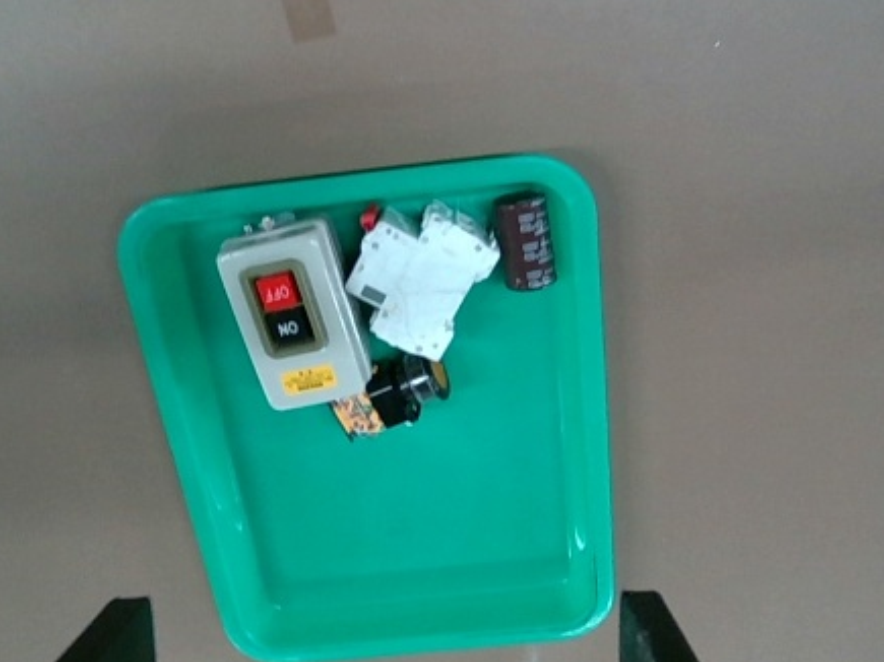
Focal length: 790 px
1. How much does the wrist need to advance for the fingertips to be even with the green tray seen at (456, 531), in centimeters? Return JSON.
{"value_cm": 36.0}
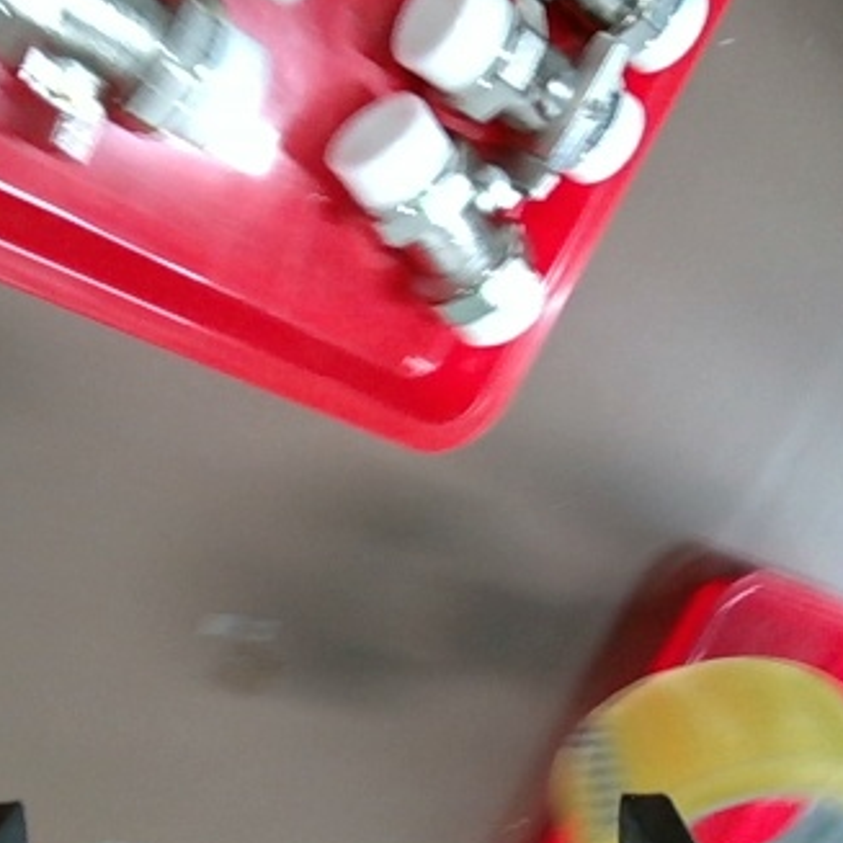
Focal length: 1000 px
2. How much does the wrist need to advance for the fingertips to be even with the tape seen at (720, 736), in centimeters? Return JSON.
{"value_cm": 15.3}
